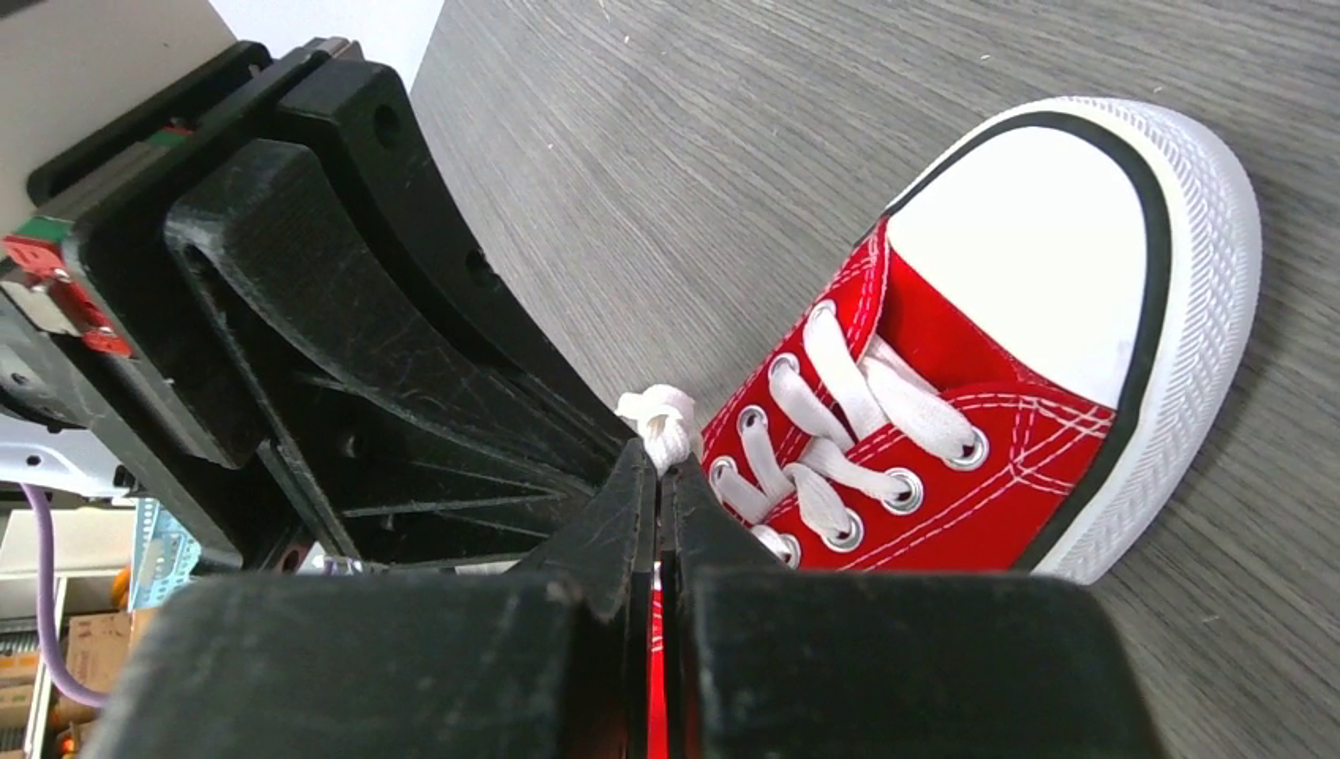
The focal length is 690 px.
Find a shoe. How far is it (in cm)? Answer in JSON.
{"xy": [964, 422], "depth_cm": 13.8}
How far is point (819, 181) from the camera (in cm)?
23.1
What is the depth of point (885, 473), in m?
0.147
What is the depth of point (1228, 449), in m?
0.141
